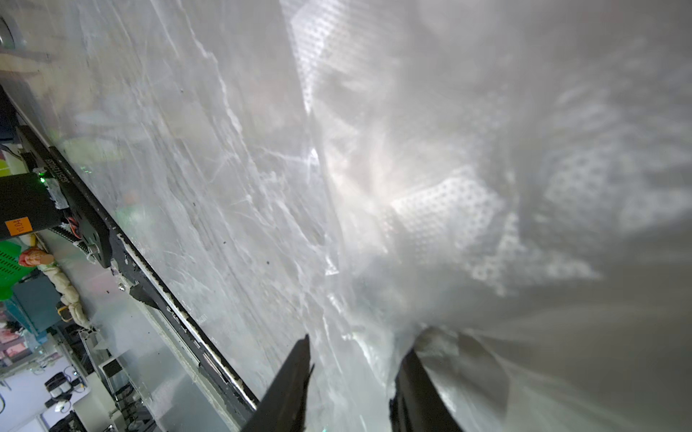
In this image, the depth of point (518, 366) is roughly 7.6 cm.
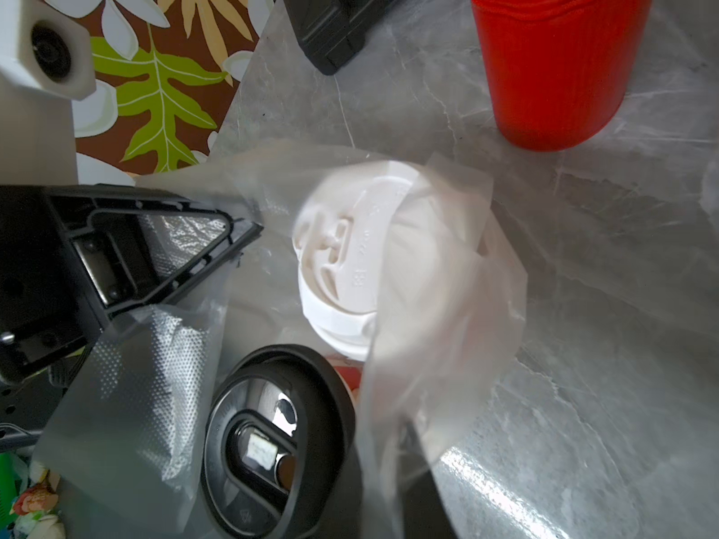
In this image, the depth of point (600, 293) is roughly 22.9 cm.
